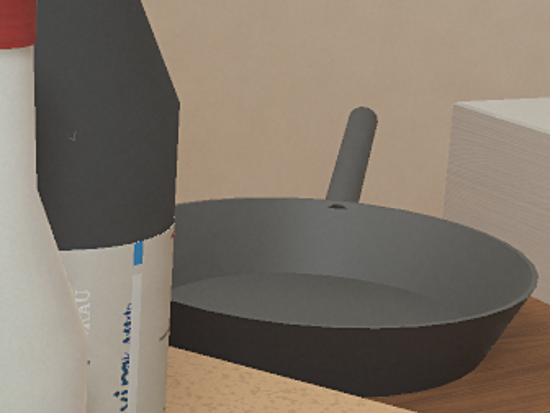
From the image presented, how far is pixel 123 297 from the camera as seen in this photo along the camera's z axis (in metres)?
0.415

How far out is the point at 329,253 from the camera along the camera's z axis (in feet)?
2.916

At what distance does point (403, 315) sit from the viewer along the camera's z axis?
2.691 ft

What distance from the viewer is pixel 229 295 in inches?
32.86

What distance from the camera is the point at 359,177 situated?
0.944 metres
